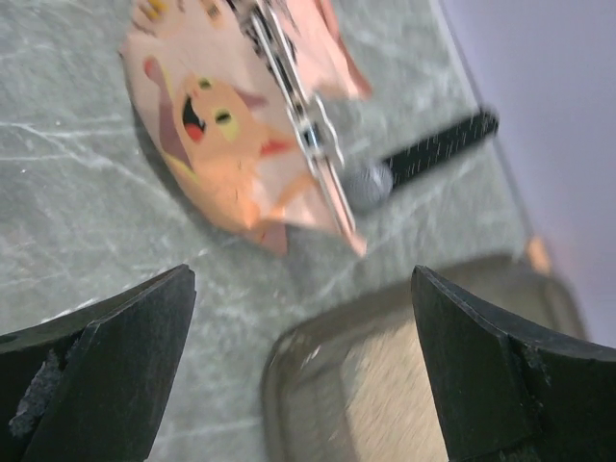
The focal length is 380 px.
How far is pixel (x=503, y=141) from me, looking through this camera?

51.9 cm

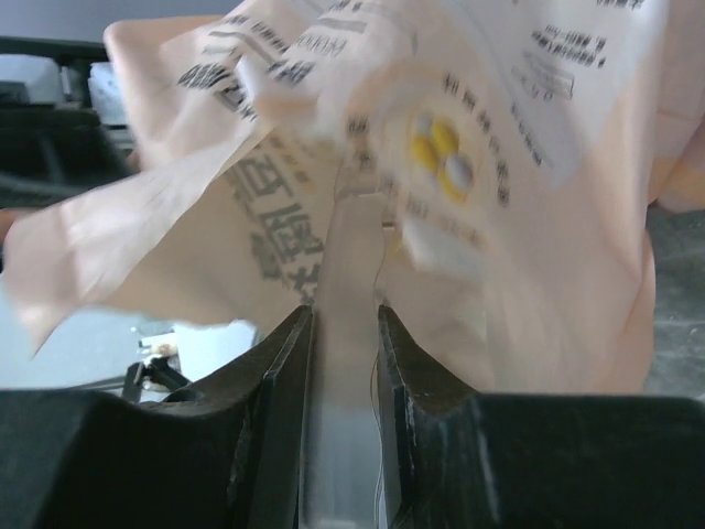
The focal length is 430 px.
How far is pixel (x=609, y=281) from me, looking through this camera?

11.3 cm

